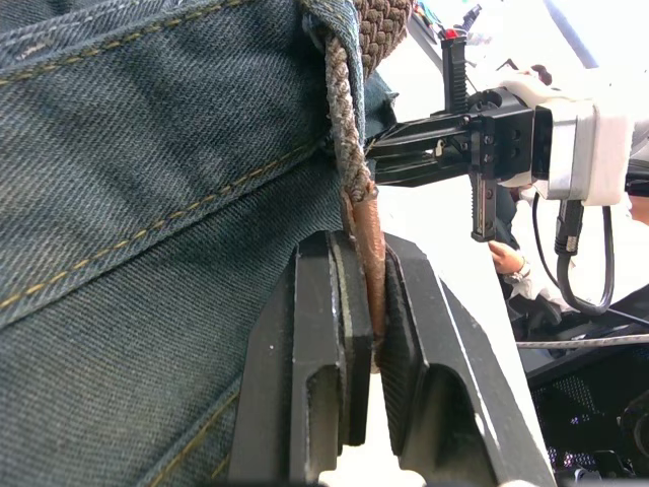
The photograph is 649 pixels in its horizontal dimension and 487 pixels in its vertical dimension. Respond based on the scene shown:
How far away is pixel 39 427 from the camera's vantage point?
6.4 centimetres

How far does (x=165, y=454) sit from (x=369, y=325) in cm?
4.6

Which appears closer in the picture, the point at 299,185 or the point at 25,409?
the point at 25,409

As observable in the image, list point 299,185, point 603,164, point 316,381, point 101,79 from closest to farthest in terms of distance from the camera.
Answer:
point 316,381 → point 101,79 → point 299,185 → point 603,164

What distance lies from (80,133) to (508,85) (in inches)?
8.19

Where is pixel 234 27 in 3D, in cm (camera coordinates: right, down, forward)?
(-1.9, -4.6, 8.6)

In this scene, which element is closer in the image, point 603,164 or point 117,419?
point 117,419

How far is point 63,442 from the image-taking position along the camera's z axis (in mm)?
65

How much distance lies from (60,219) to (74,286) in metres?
0.01

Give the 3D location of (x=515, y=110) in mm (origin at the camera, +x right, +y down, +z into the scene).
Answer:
(90, -62, 185)

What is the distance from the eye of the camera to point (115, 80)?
0.08 m

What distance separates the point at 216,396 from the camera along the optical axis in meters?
0.08

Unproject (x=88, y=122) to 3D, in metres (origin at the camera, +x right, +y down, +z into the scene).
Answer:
(-0.046, -0.024, 0.078)

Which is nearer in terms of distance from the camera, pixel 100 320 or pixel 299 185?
pixel 100 320

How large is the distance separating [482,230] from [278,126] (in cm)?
14.5

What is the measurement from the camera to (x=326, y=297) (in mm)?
65

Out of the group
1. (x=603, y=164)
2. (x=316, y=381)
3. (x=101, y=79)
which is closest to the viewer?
(x=316, y=381)

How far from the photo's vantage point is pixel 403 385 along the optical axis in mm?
63

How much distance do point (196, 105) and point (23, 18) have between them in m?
0.04

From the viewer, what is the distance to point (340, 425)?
0.209 feet

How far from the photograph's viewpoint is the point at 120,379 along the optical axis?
74 mm

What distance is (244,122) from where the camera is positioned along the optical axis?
0.303ft

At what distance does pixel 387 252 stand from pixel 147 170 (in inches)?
2.09
